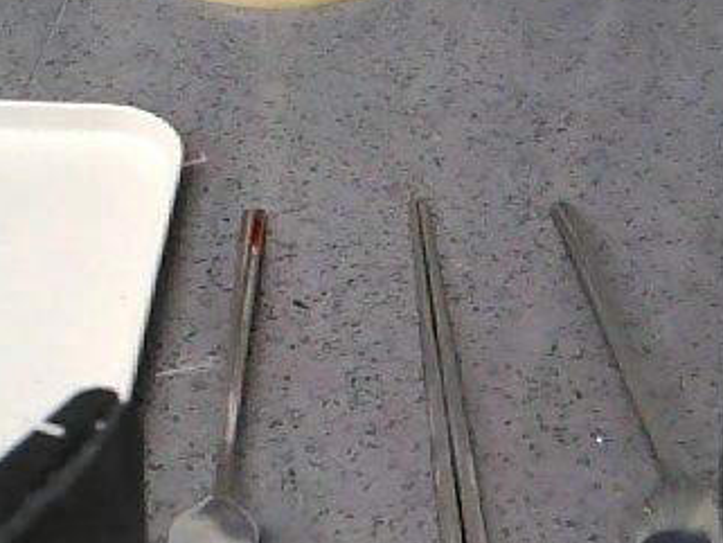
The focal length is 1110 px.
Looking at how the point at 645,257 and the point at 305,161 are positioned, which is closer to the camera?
the point at 645,257

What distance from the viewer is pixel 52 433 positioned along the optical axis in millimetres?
104

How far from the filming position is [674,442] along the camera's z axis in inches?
13.77

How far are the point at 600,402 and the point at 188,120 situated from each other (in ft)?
0.693

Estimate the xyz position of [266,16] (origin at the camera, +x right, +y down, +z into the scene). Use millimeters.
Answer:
(-46, -123, 531)

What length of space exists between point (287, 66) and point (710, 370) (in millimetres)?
235

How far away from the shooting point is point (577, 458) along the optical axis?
34.4 centimetres

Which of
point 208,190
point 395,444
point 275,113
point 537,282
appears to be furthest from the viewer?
point 275,113

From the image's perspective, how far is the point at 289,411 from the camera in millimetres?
356

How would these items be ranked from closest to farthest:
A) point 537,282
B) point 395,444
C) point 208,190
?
1. point 395,444
2. point 537,282
3. point 208,190

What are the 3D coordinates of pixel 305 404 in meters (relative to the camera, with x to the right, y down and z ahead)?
(-0.018, 0.041, 0.357)

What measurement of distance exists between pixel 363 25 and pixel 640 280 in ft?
0.660

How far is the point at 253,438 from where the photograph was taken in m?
0.348

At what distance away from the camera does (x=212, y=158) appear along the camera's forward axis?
1.471 feet

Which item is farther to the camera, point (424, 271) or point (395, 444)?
point (424, 271)

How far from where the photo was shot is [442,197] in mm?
434

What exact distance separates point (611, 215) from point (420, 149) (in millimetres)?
83

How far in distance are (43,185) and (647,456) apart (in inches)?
9.52

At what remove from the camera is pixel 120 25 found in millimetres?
519

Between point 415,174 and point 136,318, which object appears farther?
point 415,174

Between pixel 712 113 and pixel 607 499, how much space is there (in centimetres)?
21.7

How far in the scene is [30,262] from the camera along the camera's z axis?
1.307ft

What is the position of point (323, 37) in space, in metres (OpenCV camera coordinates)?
(-0.018, -0.111, 0.519)
